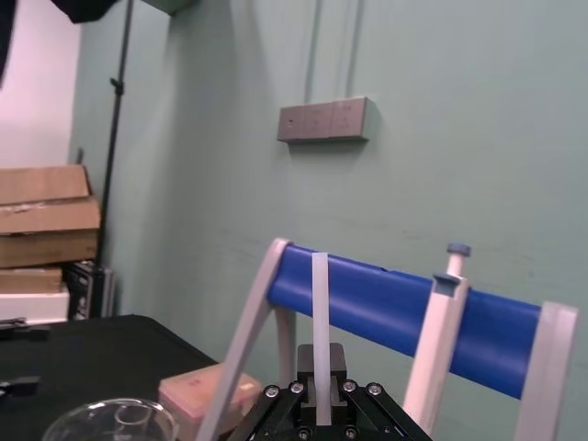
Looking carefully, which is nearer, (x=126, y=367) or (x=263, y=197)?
(x=126, y=367)

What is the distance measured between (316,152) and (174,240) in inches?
28.85

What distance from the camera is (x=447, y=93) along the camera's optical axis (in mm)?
691

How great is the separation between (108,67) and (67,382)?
6.435 ft

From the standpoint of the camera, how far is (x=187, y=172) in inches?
52.31

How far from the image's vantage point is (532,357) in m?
0.249

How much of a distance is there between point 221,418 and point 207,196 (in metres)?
0.925

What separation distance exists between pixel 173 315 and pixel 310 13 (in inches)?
43.42

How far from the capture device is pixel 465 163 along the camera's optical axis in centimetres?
66.2

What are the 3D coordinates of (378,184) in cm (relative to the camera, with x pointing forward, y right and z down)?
(78.4, 17.4, -9.1)

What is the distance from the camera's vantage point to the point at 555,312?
0.831ft

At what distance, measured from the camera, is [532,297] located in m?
0.576

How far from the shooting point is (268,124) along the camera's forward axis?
103.7 centimetres

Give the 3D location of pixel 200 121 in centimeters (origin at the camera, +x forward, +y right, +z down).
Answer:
(128.7, -34.5, -37.4)

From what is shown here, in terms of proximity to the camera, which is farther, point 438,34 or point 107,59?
point 107,59

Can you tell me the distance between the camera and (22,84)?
2.202m

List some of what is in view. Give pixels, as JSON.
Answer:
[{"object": "stirring rod", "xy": [319, 311]}]

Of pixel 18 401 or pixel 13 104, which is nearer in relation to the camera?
pixel 18 401
